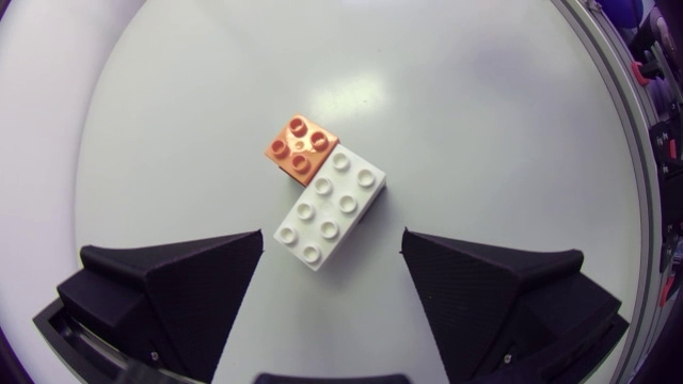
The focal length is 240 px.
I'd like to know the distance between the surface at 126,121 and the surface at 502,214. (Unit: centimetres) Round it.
44 centimetres
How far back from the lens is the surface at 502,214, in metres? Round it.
0.14 metres
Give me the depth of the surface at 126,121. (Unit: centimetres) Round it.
25 centimetres
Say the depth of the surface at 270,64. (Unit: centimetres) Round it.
20 centimetres
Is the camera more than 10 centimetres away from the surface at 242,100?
yep
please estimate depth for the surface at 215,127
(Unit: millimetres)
202 millimetres
